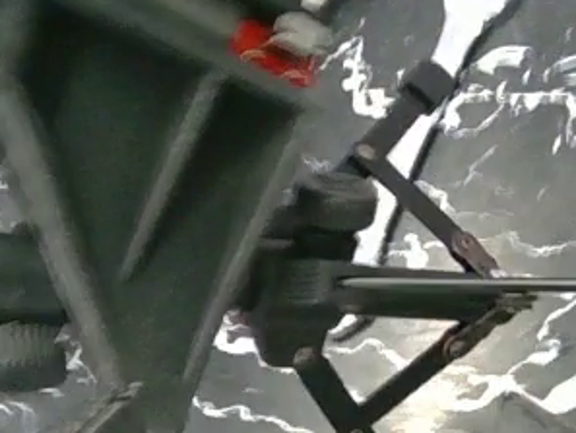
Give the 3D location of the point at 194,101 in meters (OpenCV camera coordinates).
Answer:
(-0.018, -0.023, 0.174)

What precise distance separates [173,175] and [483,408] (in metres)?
0.231

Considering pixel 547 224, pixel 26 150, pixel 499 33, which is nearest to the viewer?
pixel 26 150

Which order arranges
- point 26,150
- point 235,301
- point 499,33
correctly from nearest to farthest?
point 26,150
point 235,301
point 499,33

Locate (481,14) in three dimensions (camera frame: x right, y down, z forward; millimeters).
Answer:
(104, -107, 456)

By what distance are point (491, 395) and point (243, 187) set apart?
22.0cm

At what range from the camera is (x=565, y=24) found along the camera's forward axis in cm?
42.9

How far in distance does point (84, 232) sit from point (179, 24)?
0.046 metres

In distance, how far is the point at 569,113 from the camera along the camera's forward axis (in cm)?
40.4

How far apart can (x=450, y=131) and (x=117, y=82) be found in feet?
0.944

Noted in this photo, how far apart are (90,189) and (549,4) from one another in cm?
33.5

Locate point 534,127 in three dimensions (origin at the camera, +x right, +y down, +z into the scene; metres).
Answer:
(0.121, -0.043, 0.411)

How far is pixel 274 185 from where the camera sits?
0.180 m

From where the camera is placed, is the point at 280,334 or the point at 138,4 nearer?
the point at 138,4

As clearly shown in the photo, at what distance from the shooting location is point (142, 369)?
180 millimetres

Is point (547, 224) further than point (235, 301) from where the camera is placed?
Yes

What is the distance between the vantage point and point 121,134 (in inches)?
6.96

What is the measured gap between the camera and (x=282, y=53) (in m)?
0.180

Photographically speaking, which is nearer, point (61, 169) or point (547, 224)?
point (61, 169)

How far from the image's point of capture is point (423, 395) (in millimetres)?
377

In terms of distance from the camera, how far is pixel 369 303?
207mm

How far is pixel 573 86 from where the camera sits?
1.344ft

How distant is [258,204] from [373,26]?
34.6 cm
